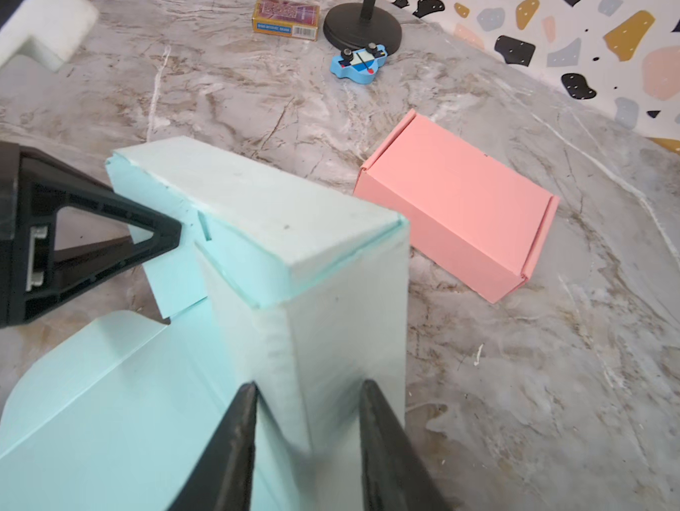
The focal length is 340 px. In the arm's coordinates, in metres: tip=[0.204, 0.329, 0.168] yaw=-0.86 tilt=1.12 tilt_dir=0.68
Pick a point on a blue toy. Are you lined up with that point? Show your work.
Blue toy: pixel (357, 66)
Going straight down, the gripper lands at: (303, 399)
Error right in the picture ≈ 0.076 m
Error up in the picture ≈ 0.367 m
Picture right, in the arm's axes = (cos(yaw), sin(yaw)) = (cos(-0.86), sin(-0.86)) = (0.652, -0.758)
Picture up, in the arm's axes = (-sin(yaw), cos(yaw)) = (0.758, 0.652)
Move = error right × picture right + error up × picture up = 0.076 × (0.652, -0.758) + 0.367 × (0.758, 0.652) = (0.328, 0.182) m
New position = tip + move = (0.204, 0.329) + (0.328, 0.182) = (0.532, 0.511) m
Length of the move = √(0.328² + 0.182²) = 0.375 m
Lined up (within 0.02 m)? 0.375 ≥ 0.02, so no
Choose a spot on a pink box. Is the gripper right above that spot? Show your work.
Pink box: pixel (478, 213)
Going straight down, the gripper lands at: (303, 399)
Error right in the picture ≈ 0.153 m
Error up in the picture ≈ 0.149 m
Picture right, in the arm's axes = (cos(yaw), sin(yaw)) = (cos(-0.86), sin(-0.86)) = (0.652, -0.758)
Picture up, in the arm's axes = (-sin(yaw), cos(yaw)) = (0.758, 0.652)
Move = error right × picture right + error up × picture up = 0.153 × (0.652, -0.758) + 0.149 × (0.758, 0.652) = (0.213, -0.019) m
New position = tip + move = (0.204, 0.329) + (0.213, -0.019) = (0.417, 0.310) m
Length of the move = √(0.213² + (-0.019)²) = 0.214 m
Lined up (within 0.02 m)? 0.214 ≥ 0.02, so no
